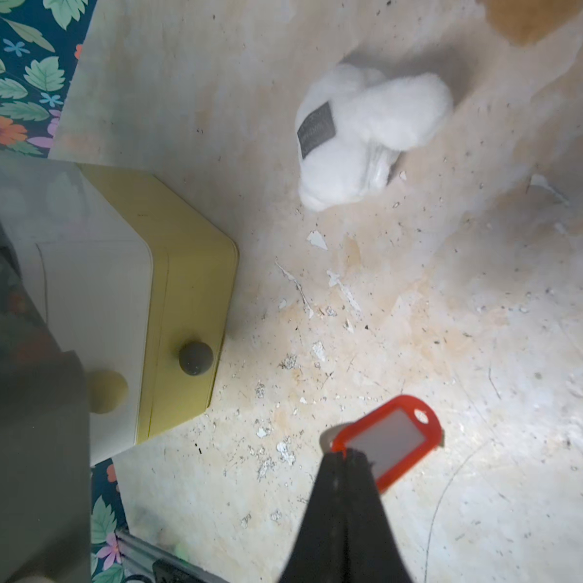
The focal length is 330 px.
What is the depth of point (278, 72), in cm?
24.3
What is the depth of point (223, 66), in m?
0.281
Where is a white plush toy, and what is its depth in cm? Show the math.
Pixel: (364, 118)
Edges: (299, 186), (405, 77)
Size in the image = √((405 − 299)² + (186 − 77)²) = 152 px
True size ≈ 7.7 cm
Distance = focal length × true size ÷ size in the image = 330 × 7.7 ÷ 152 = 16.7 cm
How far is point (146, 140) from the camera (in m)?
0.386
